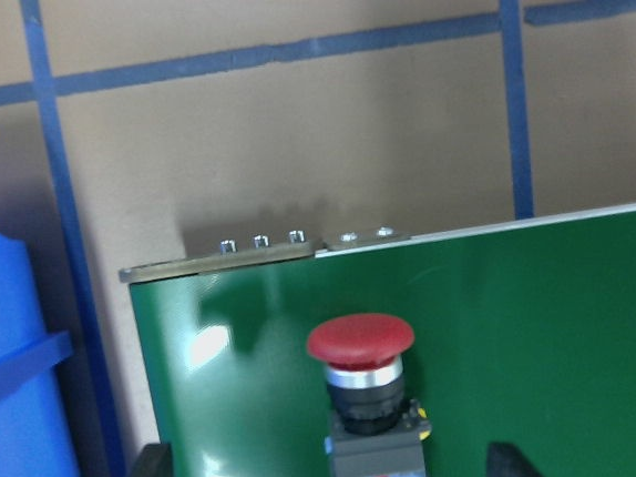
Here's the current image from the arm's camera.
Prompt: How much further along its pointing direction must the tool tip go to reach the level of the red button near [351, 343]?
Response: 4.4 centimetres

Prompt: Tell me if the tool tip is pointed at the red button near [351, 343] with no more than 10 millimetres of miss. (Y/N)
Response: N

